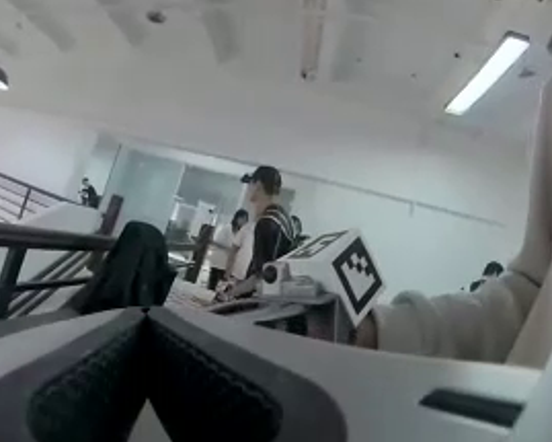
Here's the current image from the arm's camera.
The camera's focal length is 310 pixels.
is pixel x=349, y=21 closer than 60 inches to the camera No
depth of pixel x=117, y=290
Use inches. 42.0 inches
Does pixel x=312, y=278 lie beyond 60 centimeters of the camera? No
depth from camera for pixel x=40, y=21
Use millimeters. 2945 millimeters
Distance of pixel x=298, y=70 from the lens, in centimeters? 388.9 centimeters
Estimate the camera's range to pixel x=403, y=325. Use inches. 13.3 inches
